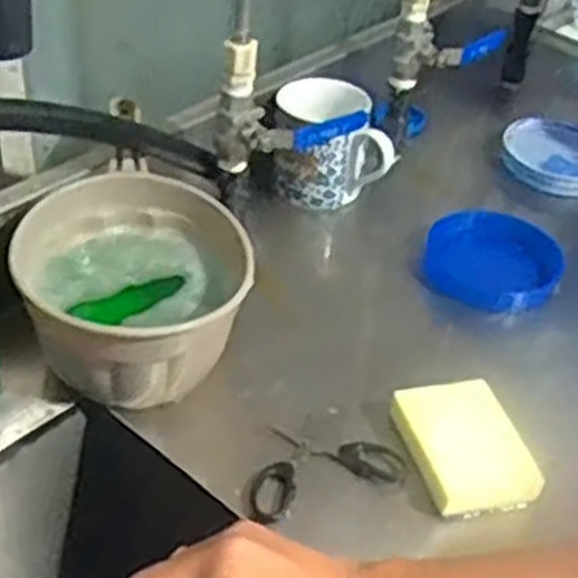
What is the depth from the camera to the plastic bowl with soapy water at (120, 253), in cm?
72.5
